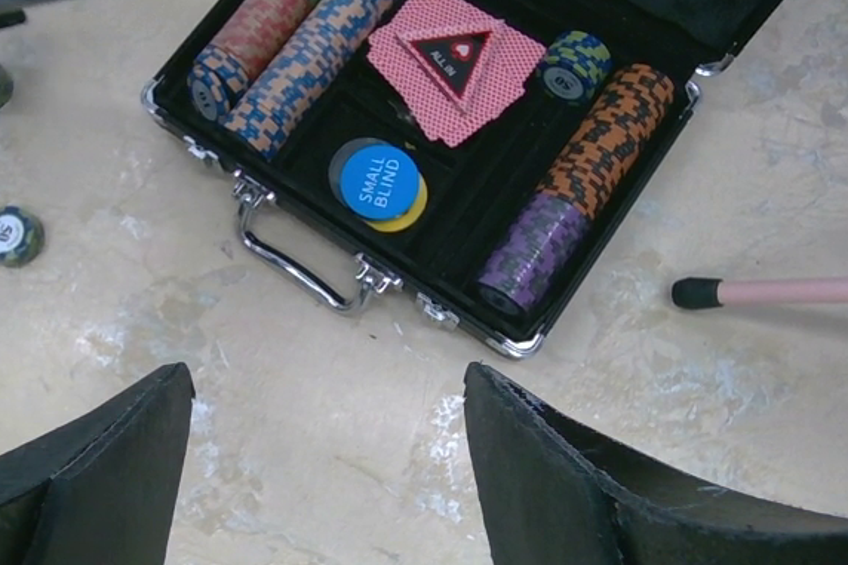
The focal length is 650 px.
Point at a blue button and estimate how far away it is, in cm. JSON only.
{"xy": [381, 172], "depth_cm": 40.9}
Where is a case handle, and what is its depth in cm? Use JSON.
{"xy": [251, 195], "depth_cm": 40.5}
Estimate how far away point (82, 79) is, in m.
0.471
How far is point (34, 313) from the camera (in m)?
0.433
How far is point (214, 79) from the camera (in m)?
0.411
